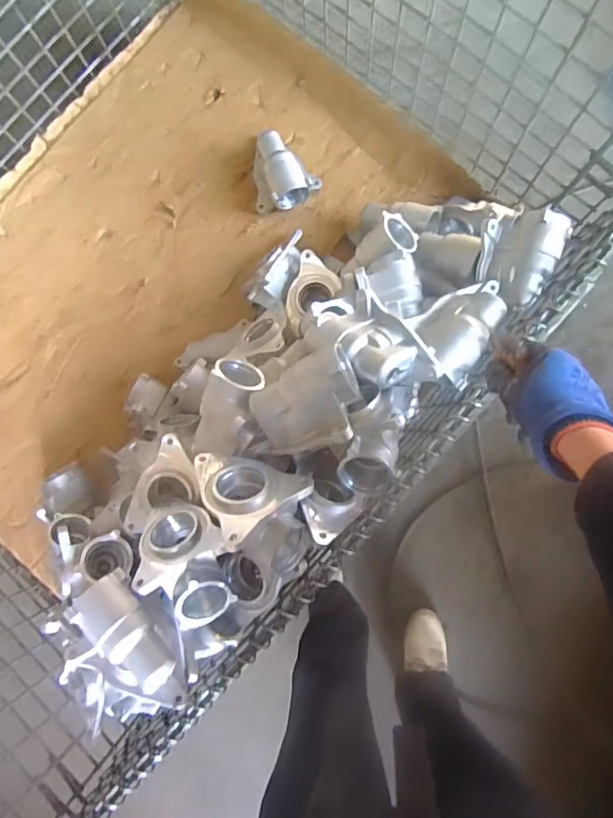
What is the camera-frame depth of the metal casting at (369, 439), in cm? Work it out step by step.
Opposite edges: (387, 392), (360, 495)
True span across the view ≈ 13.9 cm
Span in the image = √((387 − 360)² + (495 − 392)²) = 106 px
Focal length ≈ 540 px
Depth = focal length × true span / span in the image = 540 × 13.9 / 106 = 70.8 cm
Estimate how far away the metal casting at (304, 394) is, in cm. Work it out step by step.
Opposite edges: (262, 433), (357, 381)
True span across the view ≈ 14.5 cm
Span in the image = √((357 − 262)² + (433 − 381)²) = 108 px
Depth = focal length × true span / span in the image = 540 × 14.5 / 108 = 72.5 cm
